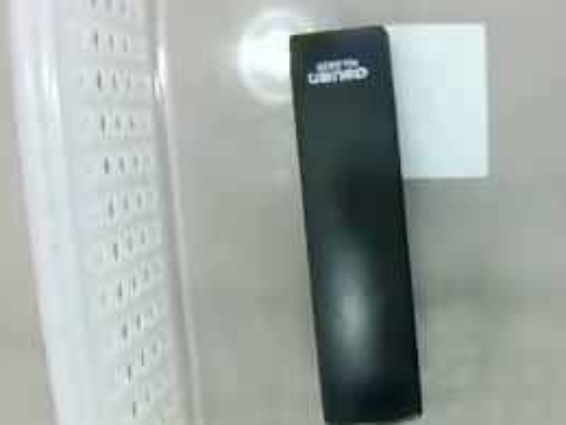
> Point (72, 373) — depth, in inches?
7.9 in
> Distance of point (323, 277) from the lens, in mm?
213 mm
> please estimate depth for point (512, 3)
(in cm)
24.9 cm
